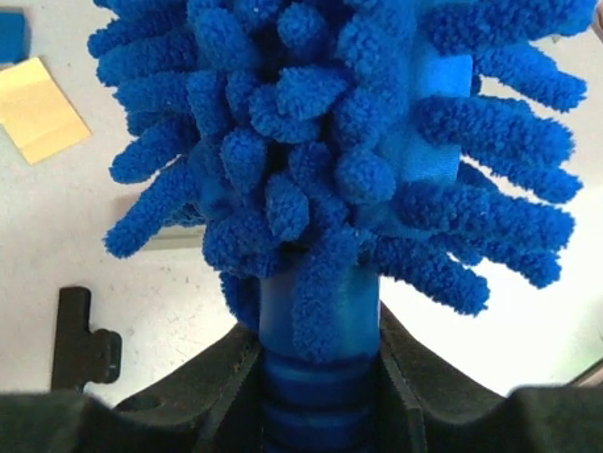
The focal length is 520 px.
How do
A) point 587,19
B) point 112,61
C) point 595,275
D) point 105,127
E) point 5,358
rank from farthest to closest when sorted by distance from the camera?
point 595,275 → point 105,127 → point 5,358 → point 112,61 → point 587,19

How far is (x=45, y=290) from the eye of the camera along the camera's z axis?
0.376m

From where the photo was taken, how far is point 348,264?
8.7 centimetres

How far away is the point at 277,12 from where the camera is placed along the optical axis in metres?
0.082

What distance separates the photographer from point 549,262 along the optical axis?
80 millimetres

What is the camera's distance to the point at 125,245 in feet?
0.310

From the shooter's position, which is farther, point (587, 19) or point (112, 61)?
point (112, 61)

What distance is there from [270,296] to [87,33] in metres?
0.429

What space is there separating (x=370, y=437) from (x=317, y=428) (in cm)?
1.2

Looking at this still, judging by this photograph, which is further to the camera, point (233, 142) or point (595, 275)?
point (595, 275)

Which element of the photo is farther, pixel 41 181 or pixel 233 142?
pixel 41 181

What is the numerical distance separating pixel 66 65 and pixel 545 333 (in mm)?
461

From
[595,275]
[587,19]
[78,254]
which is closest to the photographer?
[587,19]

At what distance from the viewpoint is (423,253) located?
86mm

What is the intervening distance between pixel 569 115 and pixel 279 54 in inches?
20.25

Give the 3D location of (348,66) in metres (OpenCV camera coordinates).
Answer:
(0.007, -0.024, 0.078)

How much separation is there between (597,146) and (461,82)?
503 millimetres

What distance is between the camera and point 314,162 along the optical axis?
82mm

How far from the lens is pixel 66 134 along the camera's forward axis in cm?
41.4

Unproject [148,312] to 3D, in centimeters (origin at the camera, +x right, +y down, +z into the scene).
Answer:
(-11.2, 6.4, 38.3)

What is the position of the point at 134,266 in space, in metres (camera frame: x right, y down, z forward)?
(-0.124, 0.030, 0.392)

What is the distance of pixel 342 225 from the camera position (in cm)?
8.6

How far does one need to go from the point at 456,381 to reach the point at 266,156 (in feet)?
0.161
